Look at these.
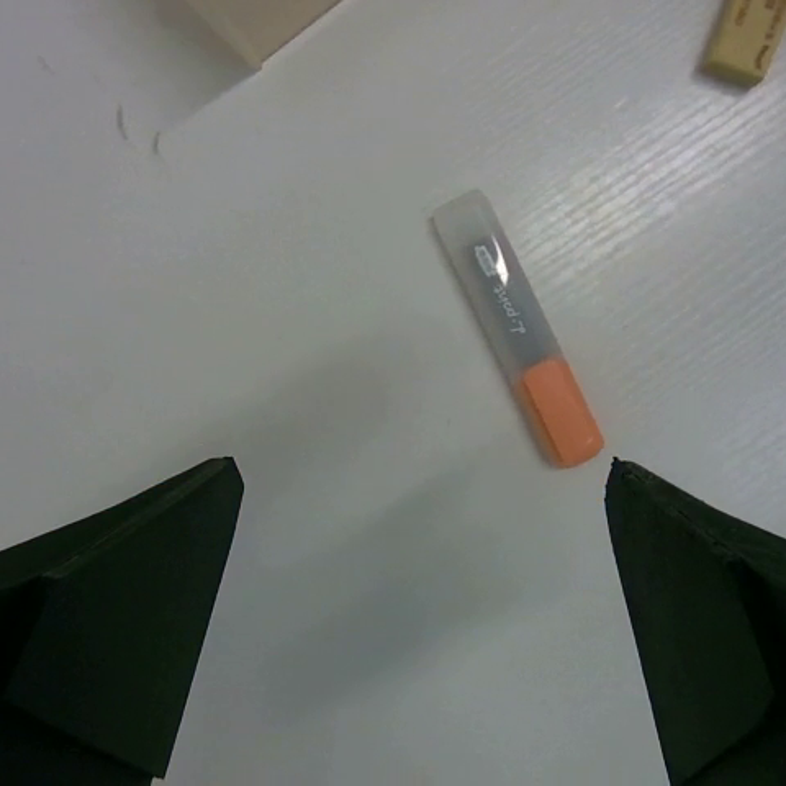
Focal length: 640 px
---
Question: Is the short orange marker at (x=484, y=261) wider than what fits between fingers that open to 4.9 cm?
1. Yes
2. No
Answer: 2

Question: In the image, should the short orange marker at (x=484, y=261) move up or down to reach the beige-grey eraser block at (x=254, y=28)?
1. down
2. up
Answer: 2

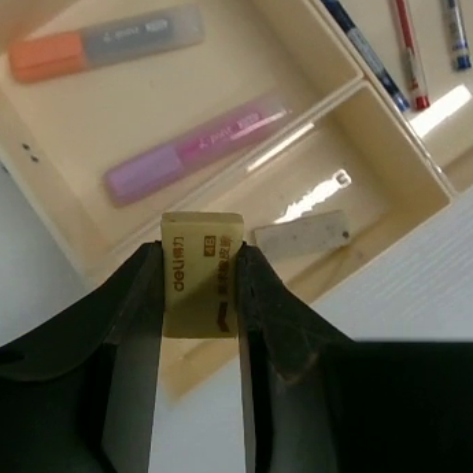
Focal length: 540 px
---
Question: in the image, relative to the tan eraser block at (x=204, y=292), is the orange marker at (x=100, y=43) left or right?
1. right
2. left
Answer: 2

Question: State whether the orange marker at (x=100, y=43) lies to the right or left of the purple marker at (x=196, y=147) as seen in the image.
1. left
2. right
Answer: 1

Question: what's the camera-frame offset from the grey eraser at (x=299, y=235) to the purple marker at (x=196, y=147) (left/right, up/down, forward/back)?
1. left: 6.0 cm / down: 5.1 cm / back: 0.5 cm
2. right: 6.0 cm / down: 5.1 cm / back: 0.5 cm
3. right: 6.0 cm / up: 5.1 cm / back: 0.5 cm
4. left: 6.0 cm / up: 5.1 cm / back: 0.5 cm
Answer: 4

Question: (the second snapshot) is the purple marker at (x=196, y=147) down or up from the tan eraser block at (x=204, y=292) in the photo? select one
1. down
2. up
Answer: 2

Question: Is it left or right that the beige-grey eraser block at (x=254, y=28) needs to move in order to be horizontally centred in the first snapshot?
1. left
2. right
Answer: 2

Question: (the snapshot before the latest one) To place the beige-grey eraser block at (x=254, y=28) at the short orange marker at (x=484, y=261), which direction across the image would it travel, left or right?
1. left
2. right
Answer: 2

